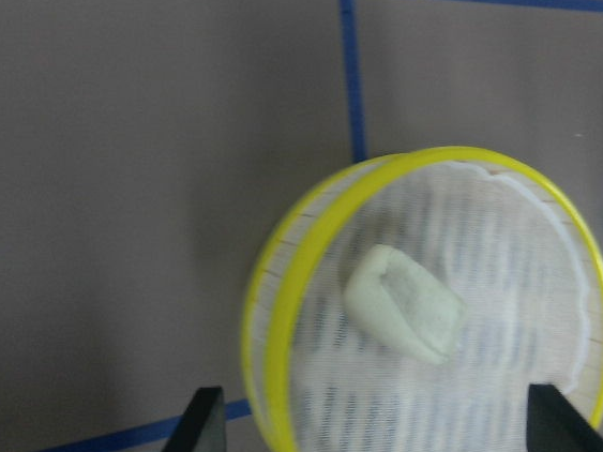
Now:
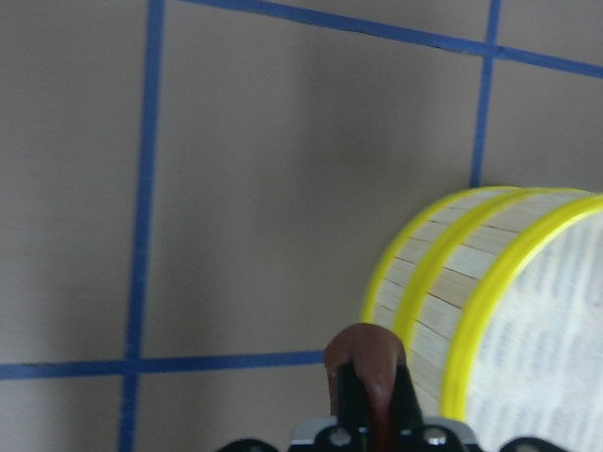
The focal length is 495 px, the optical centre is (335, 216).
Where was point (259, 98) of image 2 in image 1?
[17, 88]
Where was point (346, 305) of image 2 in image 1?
[209, 348]
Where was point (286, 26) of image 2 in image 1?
out of view
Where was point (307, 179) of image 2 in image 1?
[116, 190]
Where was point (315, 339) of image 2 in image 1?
[172, 401]
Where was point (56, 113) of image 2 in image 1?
out of view
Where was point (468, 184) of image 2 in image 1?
[352, 159]
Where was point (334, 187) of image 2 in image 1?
[159, 195]
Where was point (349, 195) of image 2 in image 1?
[184, 202]
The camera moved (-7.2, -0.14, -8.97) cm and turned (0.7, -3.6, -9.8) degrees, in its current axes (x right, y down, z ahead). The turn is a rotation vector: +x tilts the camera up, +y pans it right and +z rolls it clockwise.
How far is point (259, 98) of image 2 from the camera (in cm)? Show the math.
Match in image 1: (17, 88)
Lens distortion: small
With the camera's turn undone = (17, 88) rotated by (-0.7, 3.6, 9.8) degrees = (85, 51)
Parallax in x = 85 − 259 = -174 px
Pixels from centre = 85 − 335 = -250 px
Depth = (focal length × move right − pixels from centre × move ahead) / parallax = (495 × (-7.2) − (-250) × (-8.97)) / (-174) = (-3564 − 2242.5) / (-174) = -5806.5 / (-174) = 33.4 cm
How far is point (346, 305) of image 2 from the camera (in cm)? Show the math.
Match in image 1: (209, 348)
Lens distortion: small
With the camera's turn undone = (209, 348) rotated by (-0.7, 3.6, 9.8) degrees = (220, 332)
Parallax in x = 220 − 346 = -126 px
Pixels from centre = 220 − 335 = -115 px
Depth = (focal length × move right − pixels from centre × move ahead) / parallax = (495 × (-7.2) − (-115) × (-8.97)) / (-126) = (-3564 − 1031.55) / (-126) = -4595.55 / (-126) = 36.5 cm
